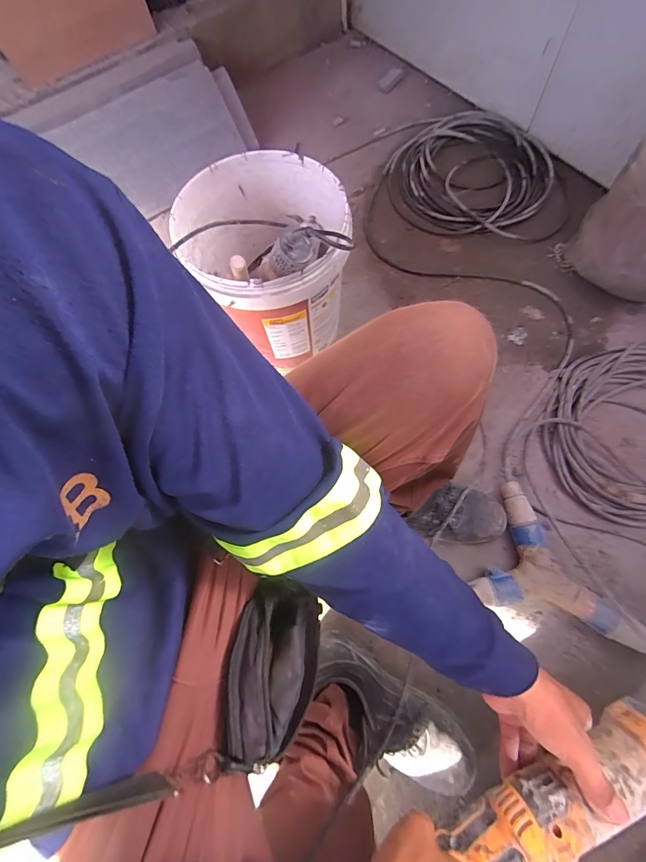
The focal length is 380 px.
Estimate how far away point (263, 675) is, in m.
0.324
